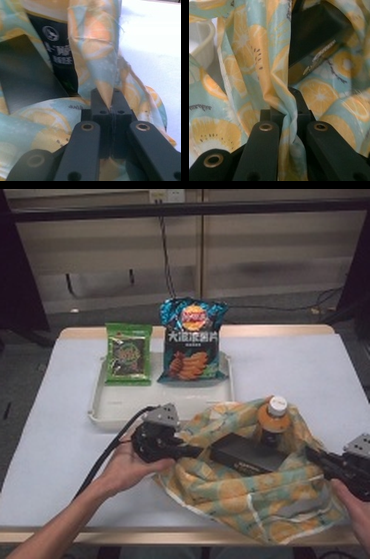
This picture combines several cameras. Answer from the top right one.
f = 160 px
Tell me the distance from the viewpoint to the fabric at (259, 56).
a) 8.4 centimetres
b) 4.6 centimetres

a

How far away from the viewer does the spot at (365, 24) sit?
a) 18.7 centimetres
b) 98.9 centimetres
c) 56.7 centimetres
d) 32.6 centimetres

a

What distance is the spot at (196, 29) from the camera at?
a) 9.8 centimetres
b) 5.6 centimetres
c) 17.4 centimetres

c

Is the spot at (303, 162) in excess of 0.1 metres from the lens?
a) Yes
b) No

b

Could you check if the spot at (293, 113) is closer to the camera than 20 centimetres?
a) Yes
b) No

a

